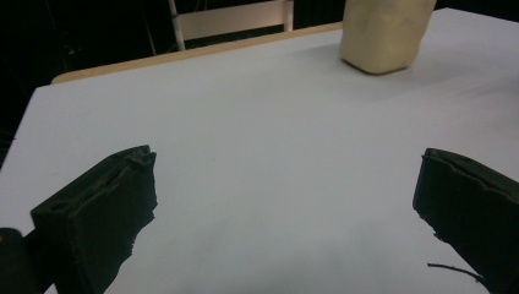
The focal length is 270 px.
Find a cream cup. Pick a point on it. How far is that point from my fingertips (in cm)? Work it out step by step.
Where the fingertips would meet: pixel (282, 165), depth: about 11.4 cm
Cream cup: pixel (387, 31), depth: about 30.7 cm
Ahead = object depth - fingertip depth = 30.7 - 11.4 = 19.3 cm
Right of the fingertips: about 13.9 cm
Down from the fingertips: about -14.3 cm
Distance = sqrt(ahead^2 + right^2 + down^2) = sqrt(19.3^2 + 13.9^2 + (-14.3)^2) = 27.8 cm
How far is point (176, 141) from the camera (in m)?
0.258
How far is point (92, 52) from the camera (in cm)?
159.5
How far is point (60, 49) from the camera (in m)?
1.087
